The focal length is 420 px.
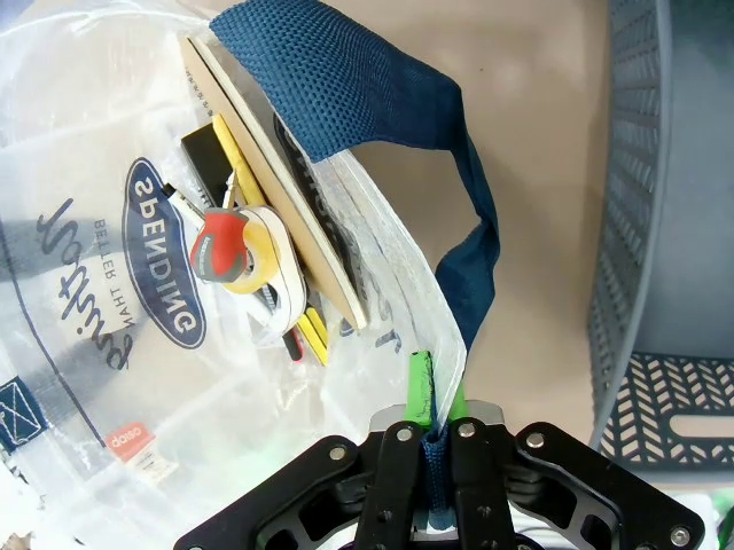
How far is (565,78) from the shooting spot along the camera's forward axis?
0.226 meters

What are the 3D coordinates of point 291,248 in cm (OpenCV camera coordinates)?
(-3.1, -1.8, 18.4)

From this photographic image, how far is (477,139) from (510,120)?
2.6 cm

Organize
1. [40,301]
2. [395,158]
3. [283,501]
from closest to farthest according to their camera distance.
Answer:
[283,501], [40,301], [395,158]

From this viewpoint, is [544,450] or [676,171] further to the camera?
[676,171]

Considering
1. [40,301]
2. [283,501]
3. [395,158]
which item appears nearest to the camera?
[283,501]

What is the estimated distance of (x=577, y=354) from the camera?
28.7 centimetres

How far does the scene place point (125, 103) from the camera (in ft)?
0.652

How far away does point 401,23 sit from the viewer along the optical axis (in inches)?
9.92

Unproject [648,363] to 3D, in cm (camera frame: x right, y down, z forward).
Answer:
(21.0, 5.6, 25.2)

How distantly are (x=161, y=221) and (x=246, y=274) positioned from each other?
93 mm

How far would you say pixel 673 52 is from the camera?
0.185m

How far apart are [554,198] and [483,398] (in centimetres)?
17.1

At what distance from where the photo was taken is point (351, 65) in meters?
0.105

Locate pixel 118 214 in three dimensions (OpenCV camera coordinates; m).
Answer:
(-0.148, -0.045, 0.224)

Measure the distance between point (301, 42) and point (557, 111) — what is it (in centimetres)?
20.8

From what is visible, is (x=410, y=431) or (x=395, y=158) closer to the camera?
(x=410, y=431)

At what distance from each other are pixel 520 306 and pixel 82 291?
299 millimetres

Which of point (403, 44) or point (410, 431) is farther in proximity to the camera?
point (403, 44)

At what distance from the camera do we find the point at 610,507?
69mm

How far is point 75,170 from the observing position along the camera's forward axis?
0.193m

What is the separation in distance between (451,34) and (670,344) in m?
0.275

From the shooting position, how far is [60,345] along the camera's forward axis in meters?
0.211
